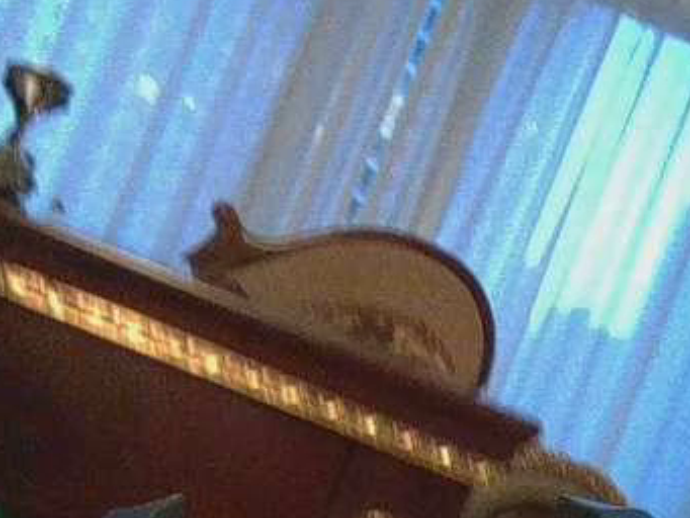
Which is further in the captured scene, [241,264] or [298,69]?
[298,69]

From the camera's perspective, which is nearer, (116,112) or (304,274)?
(304,274)

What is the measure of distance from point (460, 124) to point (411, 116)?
6.71 inches

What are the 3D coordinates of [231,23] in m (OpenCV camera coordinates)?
(-0.388, -0.801, 2.776)

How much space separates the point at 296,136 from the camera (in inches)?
108.74

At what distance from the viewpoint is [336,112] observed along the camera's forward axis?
277.2cm

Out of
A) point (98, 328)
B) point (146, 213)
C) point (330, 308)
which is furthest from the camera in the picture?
point (146, 213)

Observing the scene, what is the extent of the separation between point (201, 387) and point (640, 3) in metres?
2.819

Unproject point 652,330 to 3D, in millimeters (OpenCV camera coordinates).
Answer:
(1070, 253, 2750)

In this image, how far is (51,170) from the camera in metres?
2.694

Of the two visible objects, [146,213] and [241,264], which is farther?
[146,213]

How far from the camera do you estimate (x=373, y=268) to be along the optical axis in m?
2.057

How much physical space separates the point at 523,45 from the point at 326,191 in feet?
2.779

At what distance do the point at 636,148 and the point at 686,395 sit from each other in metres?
0.879

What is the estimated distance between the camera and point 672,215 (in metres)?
2.780

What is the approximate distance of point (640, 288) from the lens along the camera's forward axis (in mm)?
2760

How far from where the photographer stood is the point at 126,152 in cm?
274.4

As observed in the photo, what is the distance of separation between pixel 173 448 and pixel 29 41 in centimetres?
267.2

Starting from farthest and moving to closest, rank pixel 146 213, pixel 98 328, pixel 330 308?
pixel 146 213 > pixel 330 308 > pixel 98 328

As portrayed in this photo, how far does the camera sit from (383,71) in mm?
2785

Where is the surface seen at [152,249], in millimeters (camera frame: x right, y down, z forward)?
(-655, -27, 2700)

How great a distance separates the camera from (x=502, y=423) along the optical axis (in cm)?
44.2

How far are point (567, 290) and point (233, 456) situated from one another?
2485mm
